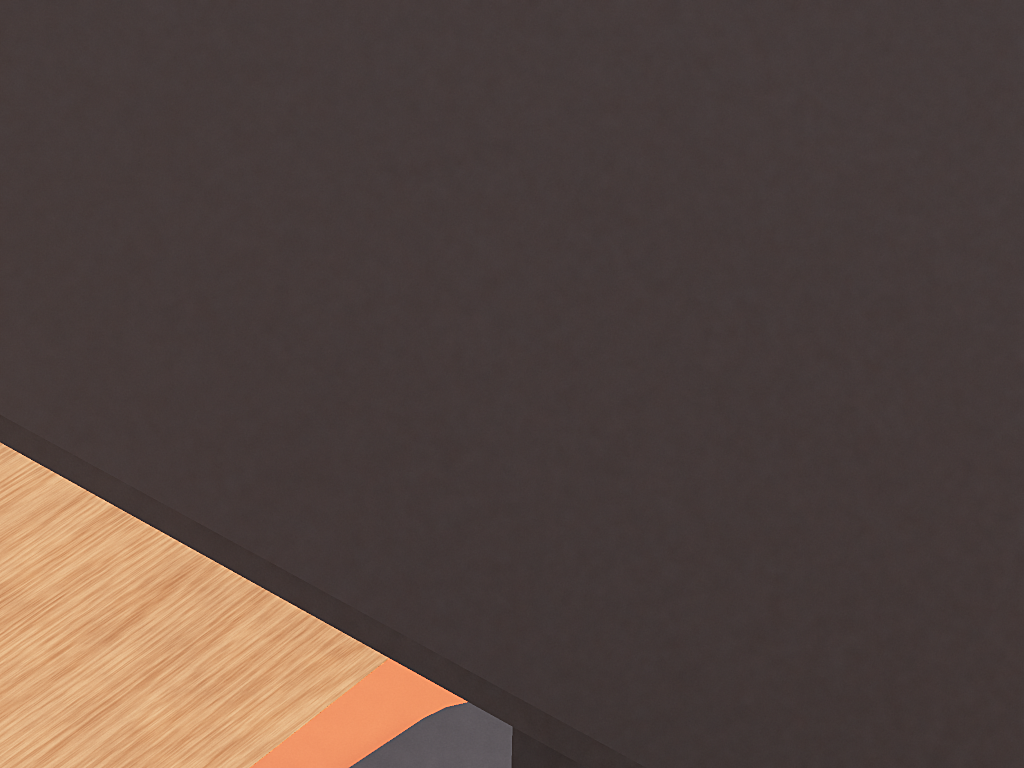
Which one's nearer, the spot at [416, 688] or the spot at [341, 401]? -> The spot at [341, 401], by the look of it.
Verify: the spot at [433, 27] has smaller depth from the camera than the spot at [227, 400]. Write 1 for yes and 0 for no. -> 1
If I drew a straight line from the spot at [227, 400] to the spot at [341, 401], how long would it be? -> Approximately 4.8 centimetres.
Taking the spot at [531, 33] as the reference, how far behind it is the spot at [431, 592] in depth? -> 10.5 centimetres farther.
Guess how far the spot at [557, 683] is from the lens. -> Around 76.6 centimetres.
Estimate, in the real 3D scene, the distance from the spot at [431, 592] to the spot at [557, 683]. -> My estimate is 4.5 centimetres.
